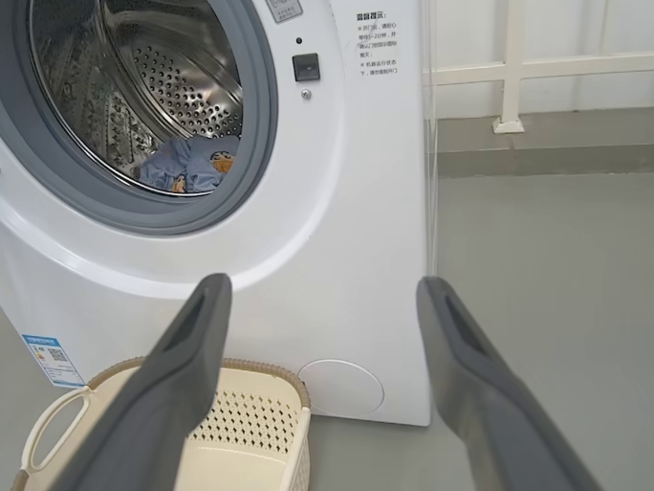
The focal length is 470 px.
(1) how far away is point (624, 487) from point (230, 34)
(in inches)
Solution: 22.2 inches
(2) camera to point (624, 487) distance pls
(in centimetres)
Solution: 48.7 centimetres
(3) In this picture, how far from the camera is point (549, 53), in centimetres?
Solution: 102.4 centimetres
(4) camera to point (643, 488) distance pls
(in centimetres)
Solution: 48.3 centimetres
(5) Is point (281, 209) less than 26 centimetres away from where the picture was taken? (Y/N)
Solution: N
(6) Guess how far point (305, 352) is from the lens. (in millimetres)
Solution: 522 millimetres
